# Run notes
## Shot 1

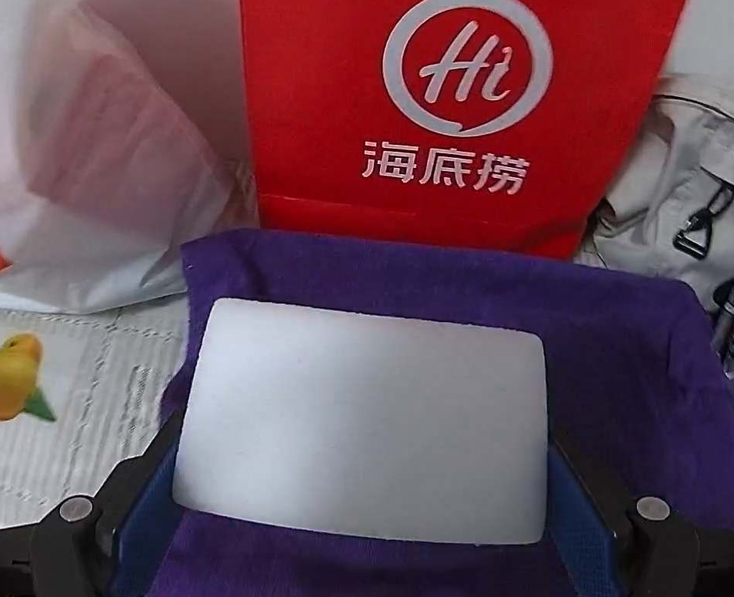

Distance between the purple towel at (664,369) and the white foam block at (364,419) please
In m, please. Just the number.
0.293
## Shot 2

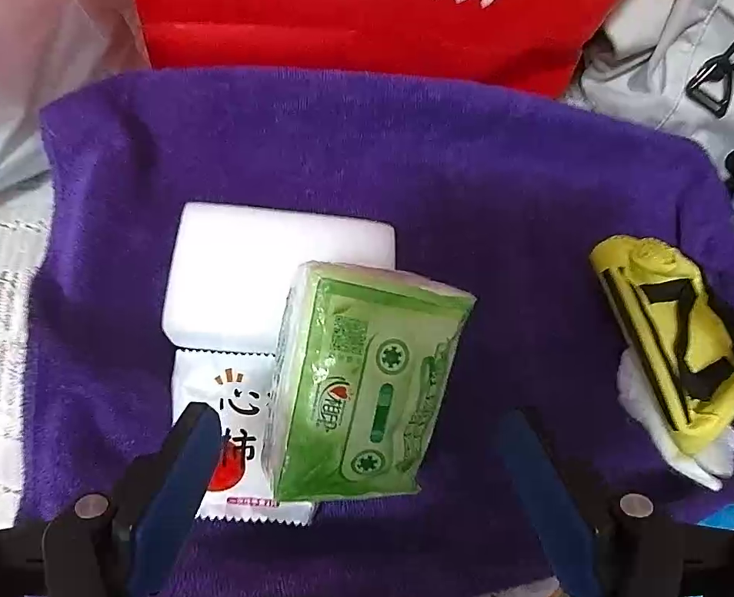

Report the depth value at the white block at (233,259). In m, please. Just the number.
0.154
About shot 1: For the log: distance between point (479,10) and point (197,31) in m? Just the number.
0.209
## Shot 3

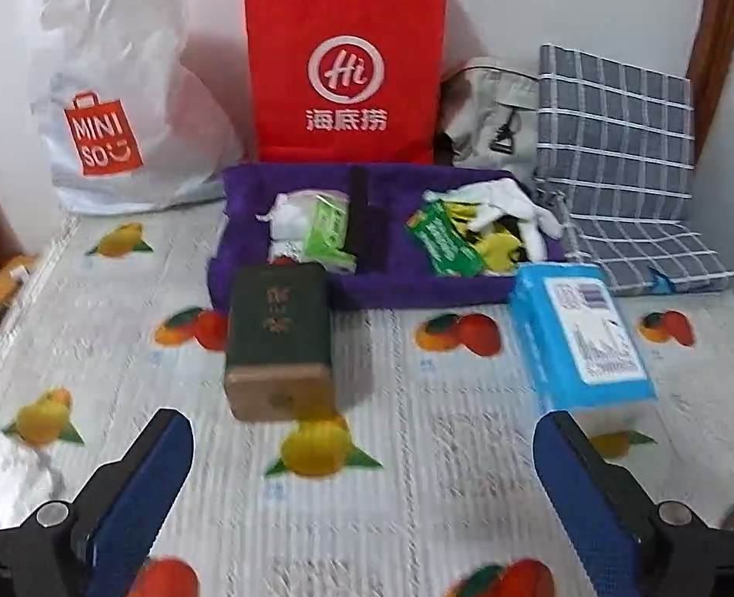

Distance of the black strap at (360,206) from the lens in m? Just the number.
0.476
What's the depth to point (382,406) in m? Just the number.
0.377
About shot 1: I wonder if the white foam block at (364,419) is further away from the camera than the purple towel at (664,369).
no
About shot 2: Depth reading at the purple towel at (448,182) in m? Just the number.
0.219
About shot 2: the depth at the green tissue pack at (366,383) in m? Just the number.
0.129
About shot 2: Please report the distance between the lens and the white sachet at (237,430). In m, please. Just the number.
0.148
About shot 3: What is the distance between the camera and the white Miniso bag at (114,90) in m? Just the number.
0.397
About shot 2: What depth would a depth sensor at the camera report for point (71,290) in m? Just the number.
0.142
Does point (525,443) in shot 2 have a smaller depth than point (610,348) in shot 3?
yes
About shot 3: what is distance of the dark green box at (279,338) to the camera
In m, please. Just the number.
0.341
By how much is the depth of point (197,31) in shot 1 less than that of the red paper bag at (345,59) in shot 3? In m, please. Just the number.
0.204
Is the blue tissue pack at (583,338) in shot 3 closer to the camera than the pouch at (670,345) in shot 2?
no
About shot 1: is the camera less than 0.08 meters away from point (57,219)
no
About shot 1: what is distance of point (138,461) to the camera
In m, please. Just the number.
0.084
